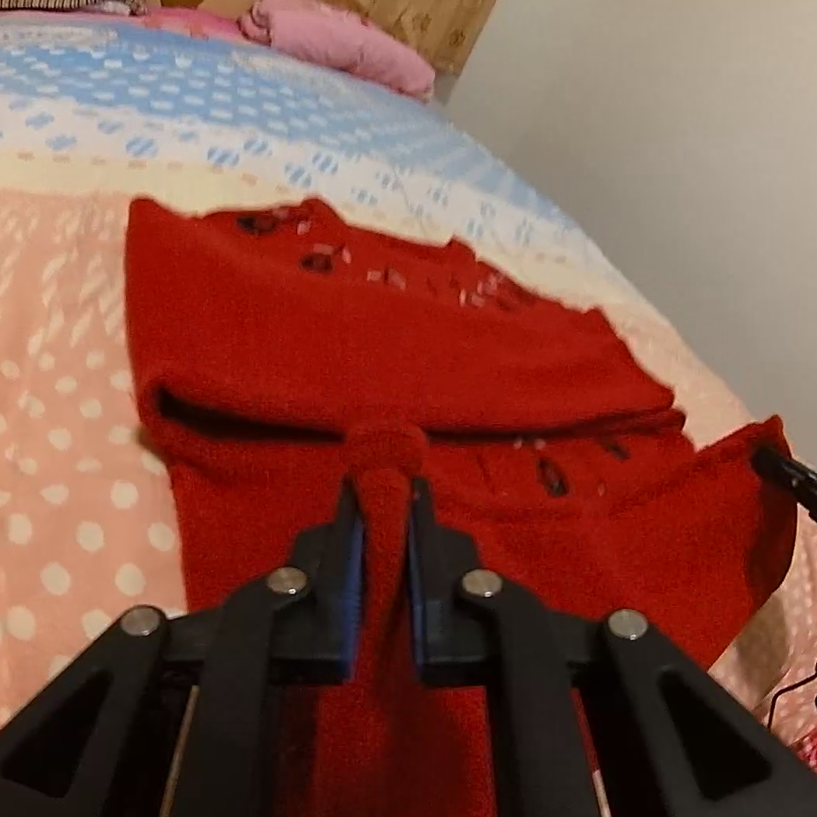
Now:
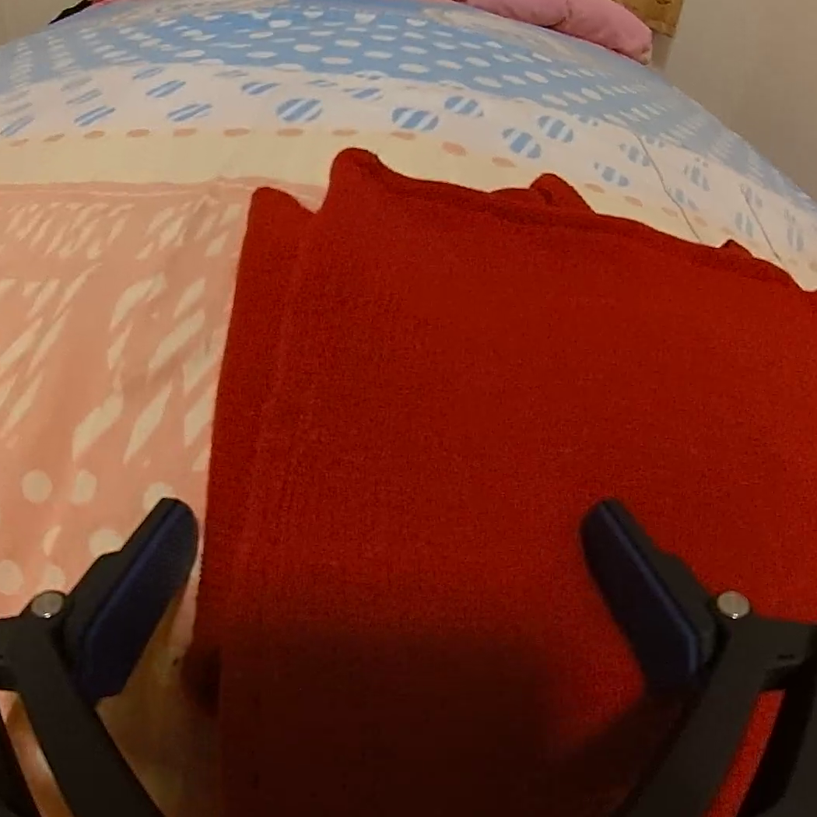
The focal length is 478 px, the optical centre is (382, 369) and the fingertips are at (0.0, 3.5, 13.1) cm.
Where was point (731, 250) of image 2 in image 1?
[453, 247]
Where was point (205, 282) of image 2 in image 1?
[101, 256]
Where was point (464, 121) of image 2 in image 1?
[258, 159]
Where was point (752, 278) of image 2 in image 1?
[467, 266]
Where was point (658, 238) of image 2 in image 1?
[395, 239]
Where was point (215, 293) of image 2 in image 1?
[110, 263]
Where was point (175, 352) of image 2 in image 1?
[91, 295]
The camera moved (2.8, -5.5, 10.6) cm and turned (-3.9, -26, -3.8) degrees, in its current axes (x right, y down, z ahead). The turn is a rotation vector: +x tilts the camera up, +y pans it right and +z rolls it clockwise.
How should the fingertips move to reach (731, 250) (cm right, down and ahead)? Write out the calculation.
Match in image 1: (453, 247)
Lens distortion: too large to triangulate
Depth ≈ 22.9 cm
Right of the camera ≈ 21.4 cm
Down from the camera ≈ -7.3 cm
From the fingertips = (right, down, depth) − fingertips = (21.4, -7.3, 22.9) − (0.0, 3.5, 13.1) = (21.4, -10.8, 9.8) cm
Between the fingers? no
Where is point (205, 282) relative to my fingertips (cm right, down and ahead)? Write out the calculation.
Match in image 1: (101, 256)
Lens distortion: too large to triangulate
Depth ≈ 16.4 cm
Right of the camera ≈ -6.4 cm
Down from the camera ≈ -3.2 cm
From the fingertips = (right, down, depth) − fingertips = (-6.4, -3.2, 16.4) − (0.0, 3.5, 13.1) = (-6.4, -6.7, 3.3) cm
Between the fingers? no
